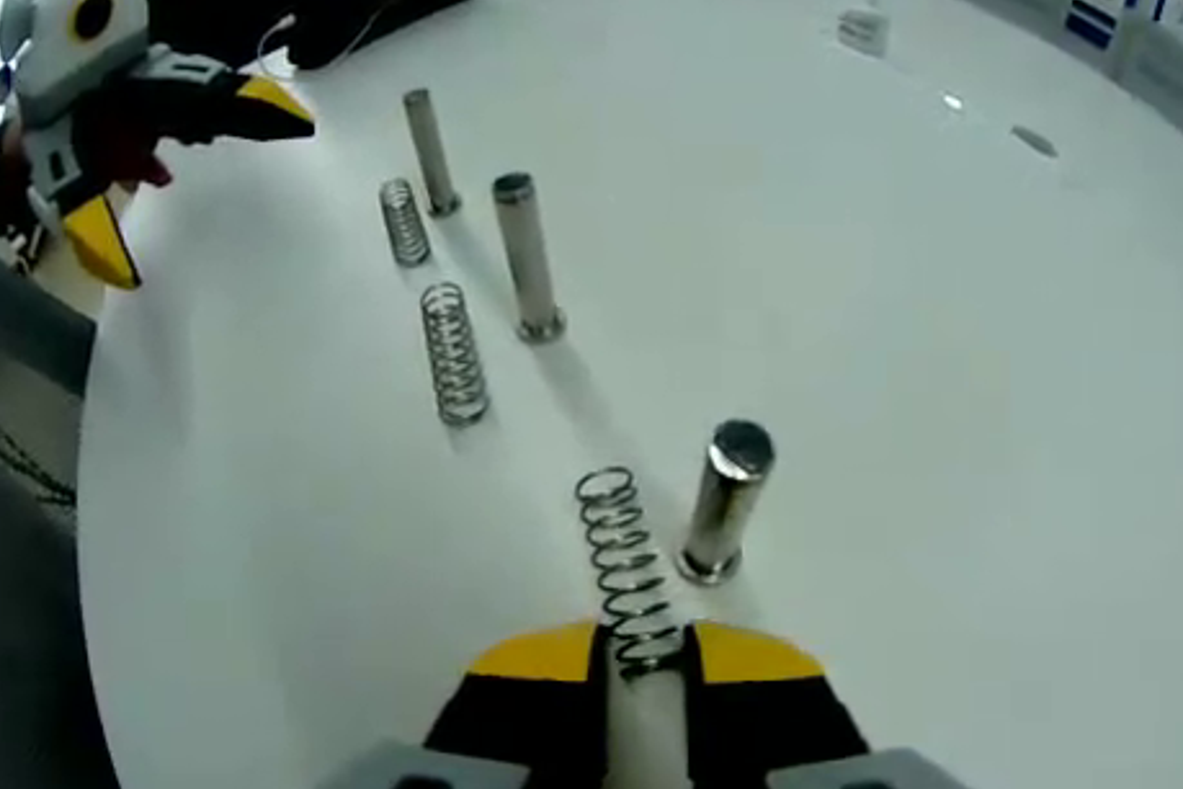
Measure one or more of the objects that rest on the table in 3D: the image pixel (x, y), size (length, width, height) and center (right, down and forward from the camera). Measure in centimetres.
silver metal pin: [740, 455], [1.3, 1.0, 5.8], [2.6, 2.7, 10.9] cm

